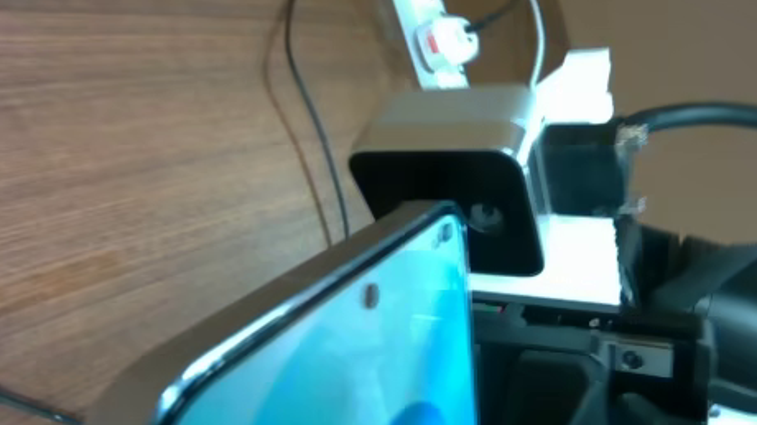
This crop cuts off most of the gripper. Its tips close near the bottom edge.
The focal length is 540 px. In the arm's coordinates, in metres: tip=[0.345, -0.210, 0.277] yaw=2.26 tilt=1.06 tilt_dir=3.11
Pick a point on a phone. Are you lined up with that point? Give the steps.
Phone: at (352, 422)
Spot straight below the gripper: (450, 420)
Offset right in the picture ≈ -0.031 m
Offset up in the picture ≈ 0.002 m
Picture right, in the arm's axes = (cos(yaw), sin(yaw)) = (cos(2.26), sin(2.26)) = (-0.636, 0.772)
Picture up, in the arm's axes = (-sin(yaw), cos(yaw)) = (-0.772, -0.636)
Move = offset right × picture right + offset up × picture up = -0.031 × (-0.636, 0.772) + 0.002 × (-0.772, -0.636) = (0.018, -0.025) m
Goal = tip + move = (0.345, -0.210) + (0.018, -0.025) = (0.363, -0.235) m
Length of the move = √(0.018² + (-0.025)²) = 0.031 m
Lined up (within 0.02 m)? 0.031 ≥ 0.02, so no
